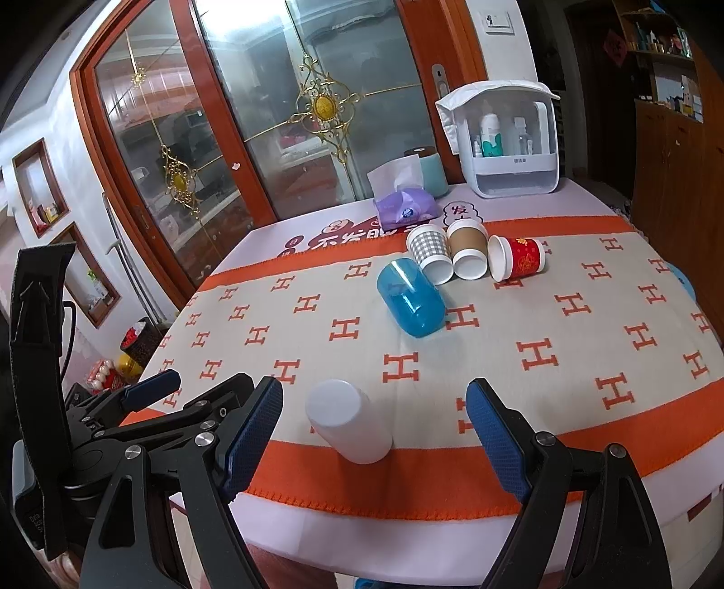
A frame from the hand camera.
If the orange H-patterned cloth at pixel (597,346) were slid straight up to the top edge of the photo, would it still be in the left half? No.
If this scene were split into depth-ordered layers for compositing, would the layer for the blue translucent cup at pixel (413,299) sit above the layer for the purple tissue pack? Yes.
